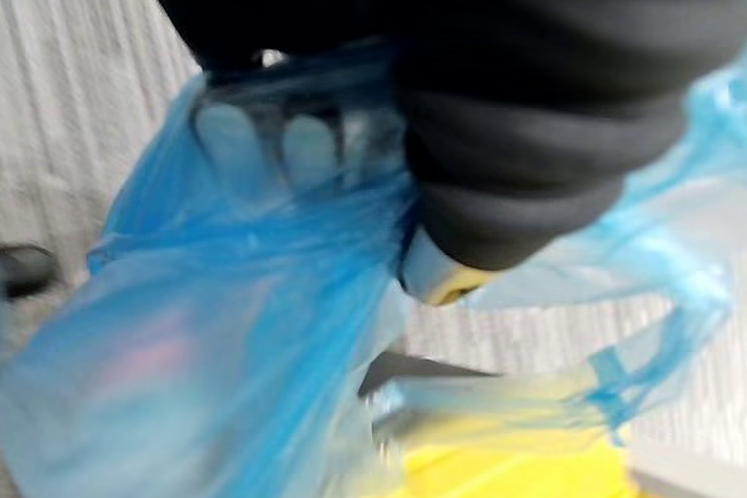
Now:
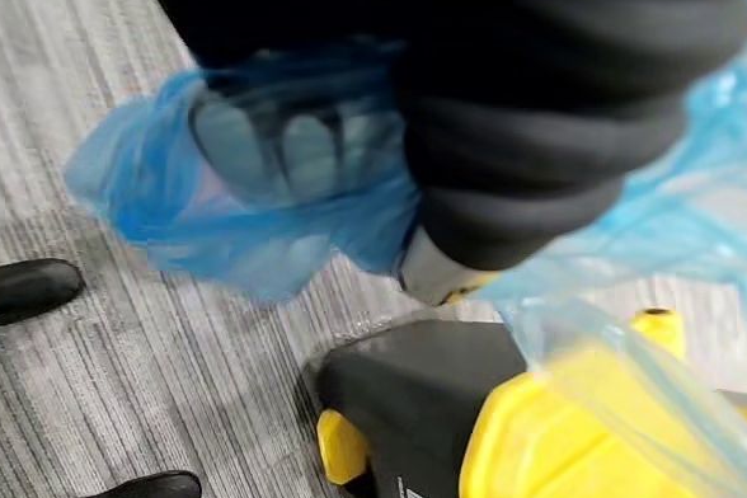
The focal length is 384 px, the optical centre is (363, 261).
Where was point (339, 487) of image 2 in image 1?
out of view
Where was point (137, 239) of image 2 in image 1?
moved
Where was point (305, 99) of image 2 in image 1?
on the gripper
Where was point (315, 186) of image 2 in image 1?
moved
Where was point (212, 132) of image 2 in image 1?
on the gripper
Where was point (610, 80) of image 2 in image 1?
on the gripper
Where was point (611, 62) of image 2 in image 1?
on the gripper
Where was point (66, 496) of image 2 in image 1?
out of view
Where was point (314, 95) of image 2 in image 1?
on the gripper
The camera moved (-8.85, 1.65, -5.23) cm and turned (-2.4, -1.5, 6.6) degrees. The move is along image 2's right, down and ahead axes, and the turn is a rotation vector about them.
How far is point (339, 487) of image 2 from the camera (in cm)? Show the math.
Same point in image 1: out of view, so can't triangulate
Estimated depth ≈ 63.7 cm
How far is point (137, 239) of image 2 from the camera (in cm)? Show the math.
Same point in image 1: it moved, so can't triangulate
Estimated depth ≈ 13.7 cm
